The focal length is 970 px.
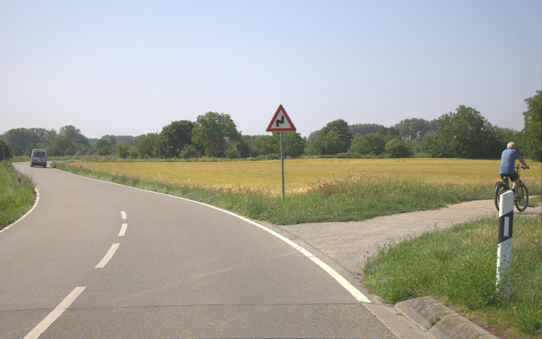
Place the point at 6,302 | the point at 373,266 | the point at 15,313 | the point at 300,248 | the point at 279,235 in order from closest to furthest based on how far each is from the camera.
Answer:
the point at 15,313 → the point at 6,302 → the point at 373,266 → the point at 300,248 → the point at 279,235

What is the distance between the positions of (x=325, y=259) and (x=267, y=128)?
1271 cm

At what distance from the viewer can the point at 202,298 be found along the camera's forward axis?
10.3m

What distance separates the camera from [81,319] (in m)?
9.12

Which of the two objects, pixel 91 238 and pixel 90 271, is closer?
pixel 90 271

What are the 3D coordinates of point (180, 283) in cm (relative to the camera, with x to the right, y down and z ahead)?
(-105, 139, 1150)

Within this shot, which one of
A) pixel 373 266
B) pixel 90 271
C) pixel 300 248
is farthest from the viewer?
pixel 300 248

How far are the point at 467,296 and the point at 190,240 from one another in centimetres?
976

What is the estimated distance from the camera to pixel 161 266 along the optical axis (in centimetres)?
1334

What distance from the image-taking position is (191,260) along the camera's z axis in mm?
14156

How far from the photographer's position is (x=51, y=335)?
8.30 metres

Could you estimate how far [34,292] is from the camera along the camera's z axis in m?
11.1

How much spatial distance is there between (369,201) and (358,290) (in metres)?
11.4

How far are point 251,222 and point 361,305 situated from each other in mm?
12788

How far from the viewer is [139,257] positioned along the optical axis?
14896mm

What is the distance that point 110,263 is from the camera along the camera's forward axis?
549 inches

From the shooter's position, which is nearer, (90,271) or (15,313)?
(15,313)

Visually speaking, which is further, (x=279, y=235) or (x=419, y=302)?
(x=279, y=235)

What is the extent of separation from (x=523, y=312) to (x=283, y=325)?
6.91 feet

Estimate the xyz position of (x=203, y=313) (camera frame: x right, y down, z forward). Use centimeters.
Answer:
(-63, 142, 937)

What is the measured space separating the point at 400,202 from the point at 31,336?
15310mm

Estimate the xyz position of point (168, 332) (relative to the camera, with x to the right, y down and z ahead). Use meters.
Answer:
(-0.87, 1.43, 8.36)

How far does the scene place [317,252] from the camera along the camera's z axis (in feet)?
49.2
